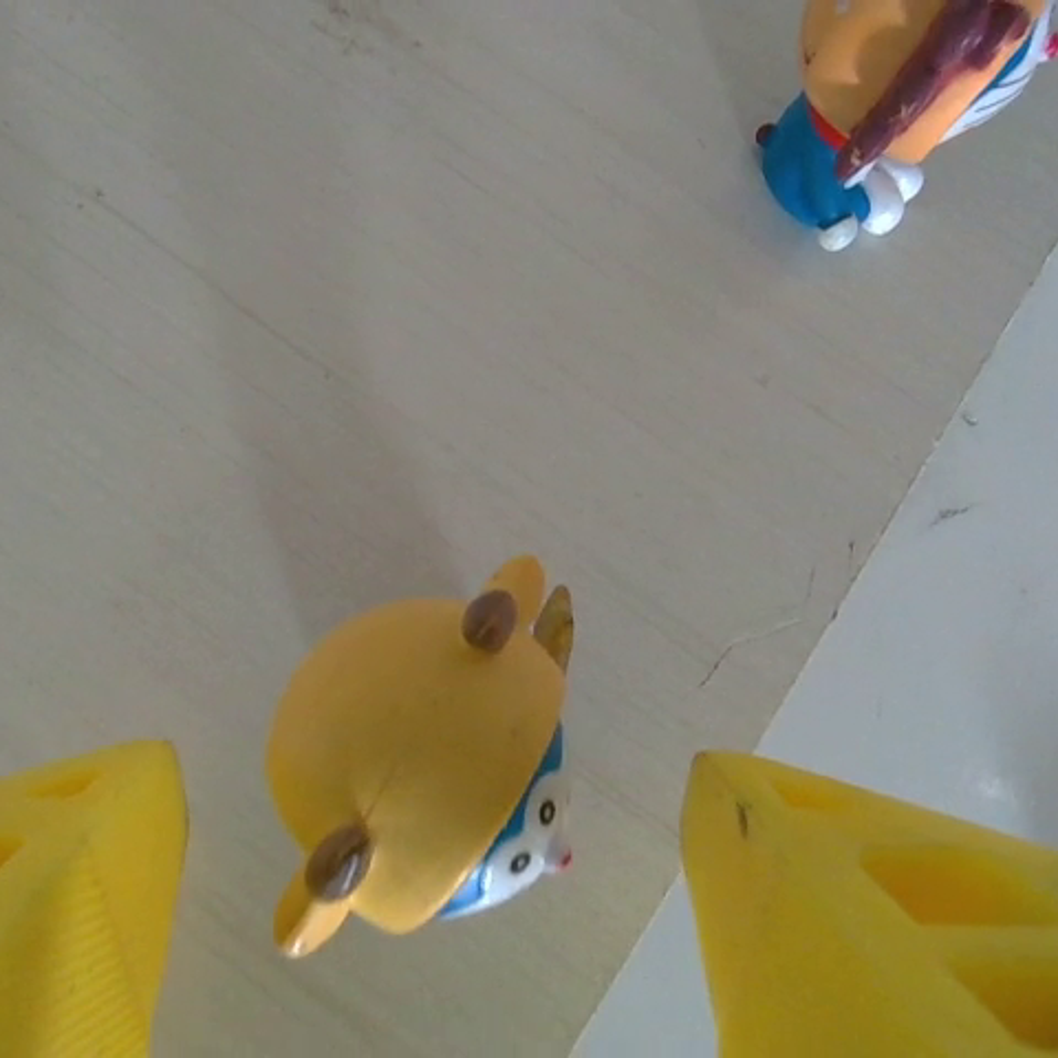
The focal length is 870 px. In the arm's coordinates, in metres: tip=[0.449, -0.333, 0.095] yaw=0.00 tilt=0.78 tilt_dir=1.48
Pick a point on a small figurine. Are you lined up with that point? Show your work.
Small figurine: at (415, 754)
Where the gripper would land if lowered straight down: (437, 794)
Error right in the picture ≈ -0.004 m
Error up in the picture ≈ 0.005 m
Picture right, in the arm's axes = (cos(yaw), sin(yaw)) = (cos(0.00), sin(0.00)) = (1.000, 0.000)
Picture up, in the arm's axes = (-sin(yaw), cos(yaw)) = (0.000, 1.000)
Move = error right · picture right + error up · picture up = -0.004 · (1.000, 0.000) + 0.005 · (0.000, 1.000) = (-0.004, 0.005) m
New position = tip + move = (0.449, -0.333) + (-0.004, 0.005) = (0.445, -0.328) m
Length of the move = √((-0.004)² + 0.005²) = 0.006 m
Lined up (within 0.02 m)? 0.006 < 0.02, so yes
